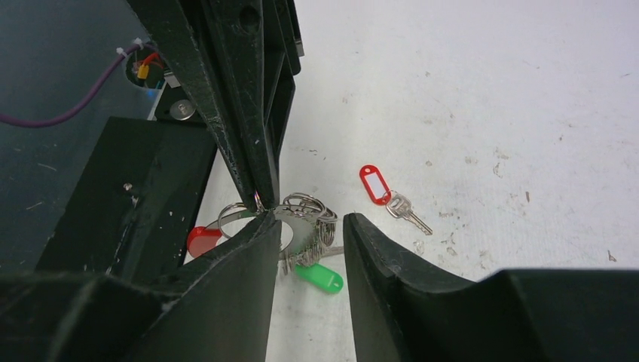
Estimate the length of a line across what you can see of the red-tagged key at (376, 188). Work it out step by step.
True span ≈ 4.8 cm
Opposite edges: (365, 165), (384, 203)
Apparent span = sqrt((384 - 365)^2 + (203 - 165)^2) = 42 px
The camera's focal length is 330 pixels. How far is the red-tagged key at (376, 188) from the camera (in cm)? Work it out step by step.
Distance from the camera = focal length * true span / apparent span = 330 * 4.8 / 42 = 37.7 cm
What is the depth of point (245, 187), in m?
0.15
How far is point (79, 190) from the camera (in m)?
0.35
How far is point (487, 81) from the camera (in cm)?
42.6
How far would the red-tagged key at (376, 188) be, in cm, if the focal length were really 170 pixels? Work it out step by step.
Distance from the camera = focal length * true span / apparent span = 170 * 4.8 / 42 = 19.4 cm
